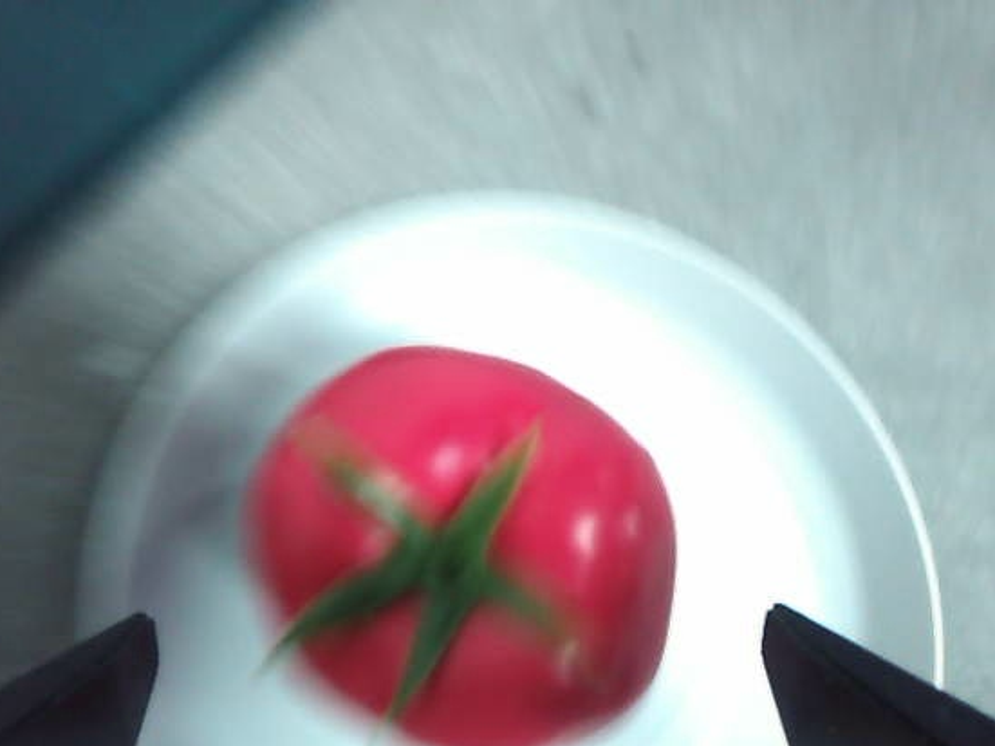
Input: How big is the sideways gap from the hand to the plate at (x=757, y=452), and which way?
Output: 7.5 cm right.
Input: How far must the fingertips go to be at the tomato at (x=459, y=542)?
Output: 2.3 cm.
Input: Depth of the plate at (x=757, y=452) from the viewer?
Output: 21.3 cm.
